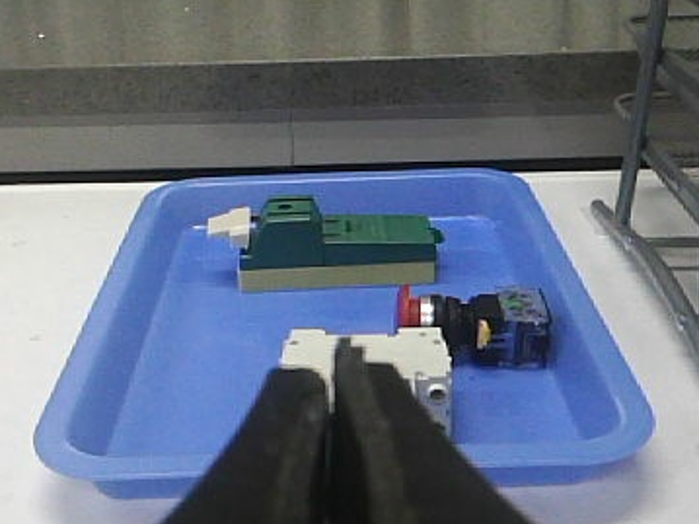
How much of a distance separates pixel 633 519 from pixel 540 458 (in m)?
0.046

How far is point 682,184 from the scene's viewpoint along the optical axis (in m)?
0.527

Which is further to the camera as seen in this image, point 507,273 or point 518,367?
point 507,273

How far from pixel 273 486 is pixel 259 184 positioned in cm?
58.0

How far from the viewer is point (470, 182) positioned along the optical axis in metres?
0.661

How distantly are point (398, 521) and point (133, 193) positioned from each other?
673mm

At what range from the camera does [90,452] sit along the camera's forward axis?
16.66 inches

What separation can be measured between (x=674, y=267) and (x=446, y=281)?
5.31 inches

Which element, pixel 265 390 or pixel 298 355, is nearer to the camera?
pixel 265 390

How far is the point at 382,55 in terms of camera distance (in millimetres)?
721

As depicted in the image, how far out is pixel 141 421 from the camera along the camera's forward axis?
45.9 cm

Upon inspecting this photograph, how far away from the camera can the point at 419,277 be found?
1.893 feet

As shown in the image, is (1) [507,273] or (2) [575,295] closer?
(2) [575,295]

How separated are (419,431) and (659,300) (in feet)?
1.610

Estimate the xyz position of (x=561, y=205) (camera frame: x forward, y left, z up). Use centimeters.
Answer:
(68.8, -15.2, 4.1)

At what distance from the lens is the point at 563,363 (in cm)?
47.9

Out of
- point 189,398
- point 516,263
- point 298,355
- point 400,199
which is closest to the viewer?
point 298,355

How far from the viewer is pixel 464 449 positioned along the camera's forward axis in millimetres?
410

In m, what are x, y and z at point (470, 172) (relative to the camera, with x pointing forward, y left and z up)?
(0.669, -0.085, 0.063)

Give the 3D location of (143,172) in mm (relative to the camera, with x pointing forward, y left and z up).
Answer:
(763, 166, 72)

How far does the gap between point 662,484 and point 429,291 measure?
19.5cm

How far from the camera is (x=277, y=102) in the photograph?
0.727m

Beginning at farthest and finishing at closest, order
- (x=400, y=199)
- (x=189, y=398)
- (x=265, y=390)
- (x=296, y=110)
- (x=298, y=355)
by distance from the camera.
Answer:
(x=296, y=110) → (x=400, y=199) → (x=189, y=398) → (x=298, y=355) → (x=265, y=390)
